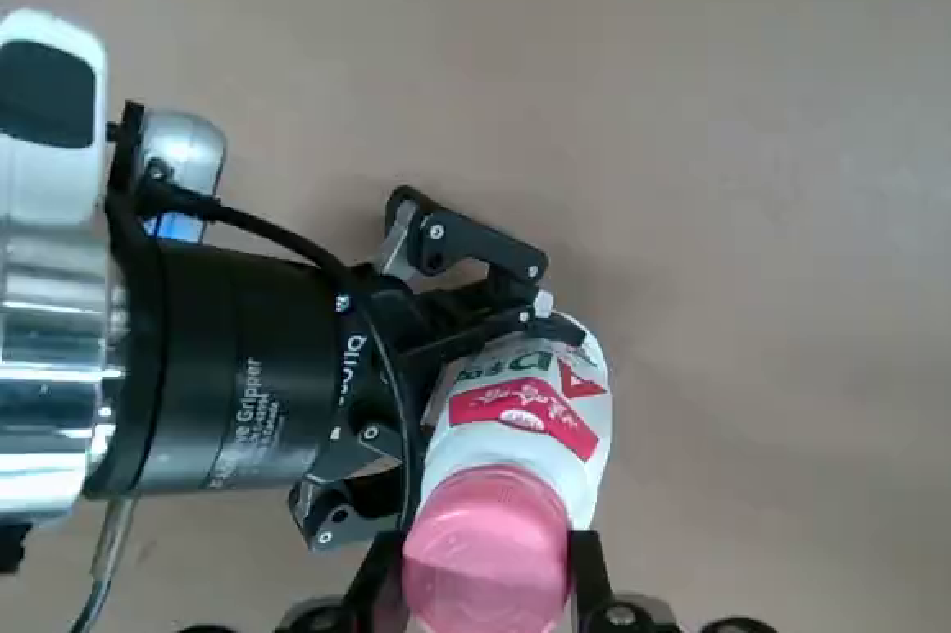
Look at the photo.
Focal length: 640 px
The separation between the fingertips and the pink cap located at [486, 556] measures 1.9cm.
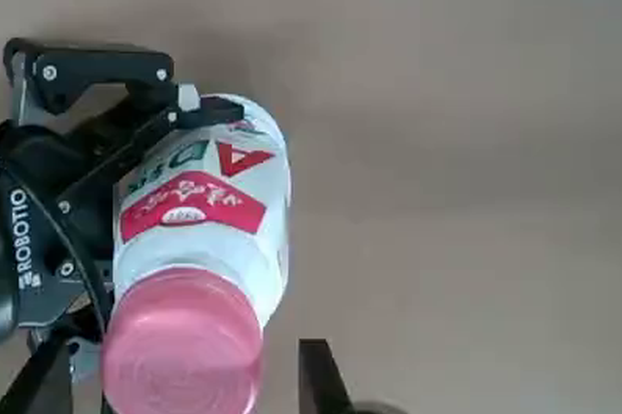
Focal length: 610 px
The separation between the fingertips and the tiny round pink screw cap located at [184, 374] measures 1.1cm.
